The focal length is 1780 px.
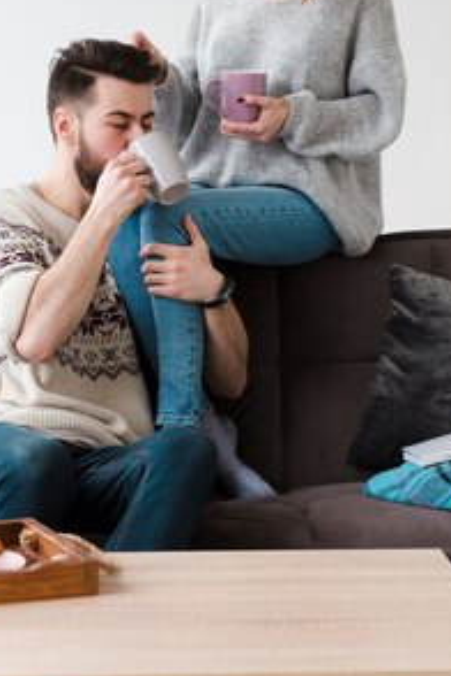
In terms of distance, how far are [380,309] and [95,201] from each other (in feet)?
2.36

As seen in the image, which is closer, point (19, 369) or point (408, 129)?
point (19, 369)

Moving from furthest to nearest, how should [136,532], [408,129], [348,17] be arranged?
[408,129], [348,17], [136,532]

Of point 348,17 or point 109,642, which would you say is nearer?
point 109,642

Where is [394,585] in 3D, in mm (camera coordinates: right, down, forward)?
(199, 290, 2118)

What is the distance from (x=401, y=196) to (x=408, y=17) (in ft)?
2.07

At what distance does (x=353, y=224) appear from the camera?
130 inches

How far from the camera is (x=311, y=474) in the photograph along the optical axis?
3.26 m

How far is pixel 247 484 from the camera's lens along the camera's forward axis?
3.12 meters

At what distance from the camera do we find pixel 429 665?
1.79 m

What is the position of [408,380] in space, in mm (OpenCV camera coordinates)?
(327, 76, 3197)

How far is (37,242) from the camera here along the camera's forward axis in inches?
113

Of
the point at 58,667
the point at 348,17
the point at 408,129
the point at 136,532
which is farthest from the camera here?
the point at 408,129

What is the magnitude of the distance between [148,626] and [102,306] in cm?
113

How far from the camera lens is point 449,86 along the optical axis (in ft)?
20.4

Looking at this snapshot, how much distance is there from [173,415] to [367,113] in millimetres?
747

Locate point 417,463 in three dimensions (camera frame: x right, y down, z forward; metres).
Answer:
(0.33, 0.21, 3.05)

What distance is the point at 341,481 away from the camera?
326 cm

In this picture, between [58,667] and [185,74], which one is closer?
[58,667]

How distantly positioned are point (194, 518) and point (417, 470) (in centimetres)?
52

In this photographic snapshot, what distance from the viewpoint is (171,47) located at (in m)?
6.06

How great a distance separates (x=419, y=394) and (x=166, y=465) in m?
0.69

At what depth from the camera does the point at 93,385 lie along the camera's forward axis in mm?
2925
